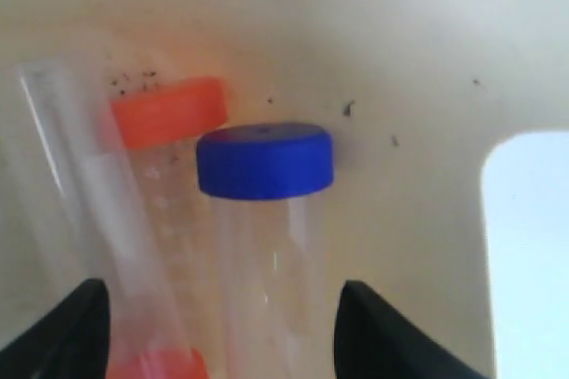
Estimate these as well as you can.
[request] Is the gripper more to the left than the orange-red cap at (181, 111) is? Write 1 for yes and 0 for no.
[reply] 0
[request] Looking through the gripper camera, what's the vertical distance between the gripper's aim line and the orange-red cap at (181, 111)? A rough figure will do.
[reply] Up: 4 centimetres.
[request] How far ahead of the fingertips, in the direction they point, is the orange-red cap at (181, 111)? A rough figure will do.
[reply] About 3 centimetres.
